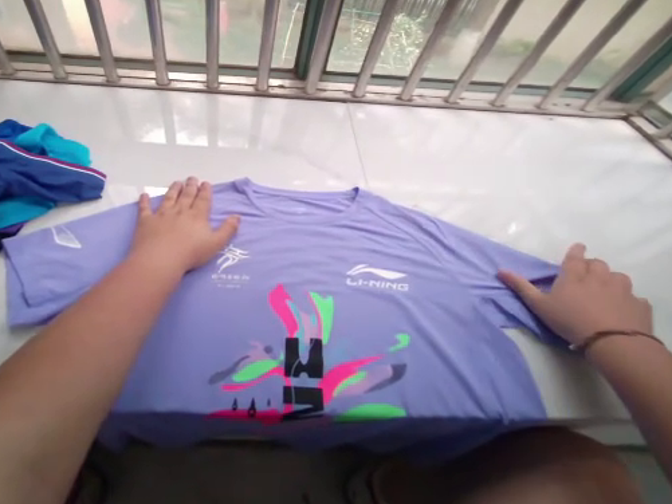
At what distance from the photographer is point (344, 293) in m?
0.556

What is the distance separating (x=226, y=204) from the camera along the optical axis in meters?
0.589

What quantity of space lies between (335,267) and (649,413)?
315 mm

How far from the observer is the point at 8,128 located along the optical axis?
577 mm

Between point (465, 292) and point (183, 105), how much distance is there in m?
0.689

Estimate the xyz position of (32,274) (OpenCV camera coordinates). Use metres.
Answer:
(-0.359, 0.040, 0.475)

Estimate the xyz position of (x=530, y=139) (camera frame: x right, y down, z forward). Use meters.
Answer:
(0.441, -0.339, 0.968)

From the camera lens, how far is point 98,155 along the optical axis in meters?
0.935

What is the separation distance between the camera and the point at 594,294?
1.822 ft

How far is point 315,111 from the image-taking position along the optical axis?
0.875 metres

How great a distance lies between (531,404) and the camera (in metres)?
0.534

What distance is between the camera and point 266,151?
39.70 inches

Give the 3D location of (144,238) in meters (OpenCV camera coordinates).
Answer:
(-0.228, -0.019, 0.485)

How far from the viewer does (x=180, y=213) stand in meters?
0.530
